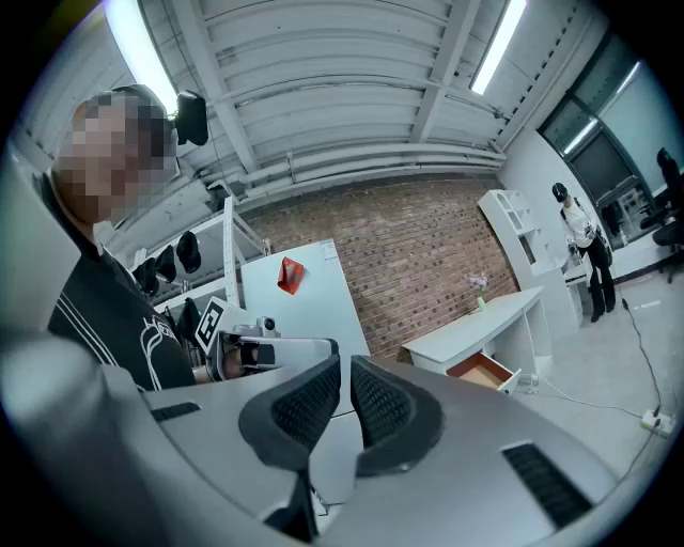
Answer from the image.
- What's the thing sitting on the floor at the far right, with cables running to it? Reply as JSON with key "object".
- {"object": "white power strip"}
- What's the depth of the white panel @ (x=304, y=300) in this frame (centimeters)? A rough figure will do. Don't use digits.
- Seventy-seven centimetres.
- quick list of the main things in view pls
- gripper jaws, two people, white furniture, brick wall, ceiling lights, power strip, cables
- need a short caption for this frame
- Gripper view of a workspace with white furniture
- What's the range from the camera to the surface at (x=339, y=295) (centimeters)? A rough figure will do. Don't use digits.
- Seventy-nine centimetres.
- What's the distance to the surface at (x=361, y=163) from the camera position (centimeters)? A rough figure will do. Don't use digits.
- One hundred fifty-seven centimetres.
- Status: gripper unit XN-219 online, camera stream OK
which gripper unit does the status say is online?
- The status says gripper unit XN-219 is online.
